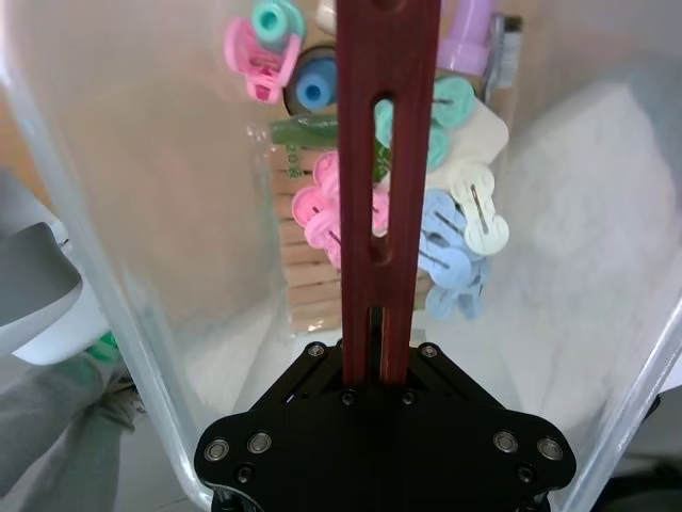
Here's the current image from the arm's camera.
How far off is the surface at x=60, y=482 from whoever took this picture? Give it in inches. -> Approximately 36.3 inches.
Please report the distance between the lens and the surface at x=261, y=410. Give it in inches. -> Approximately 4.7 inches.
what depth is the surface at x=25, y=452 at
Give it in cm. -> Approximately 89.8 centimeters.
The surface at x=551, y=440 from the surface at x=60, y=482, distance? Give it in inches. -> Approximately 45.3 inches.
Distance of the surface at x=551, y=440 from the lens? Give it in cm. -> Approximately 10.9 centimeters.
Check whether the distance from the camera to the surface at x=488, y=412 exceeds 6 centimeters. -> Yes.
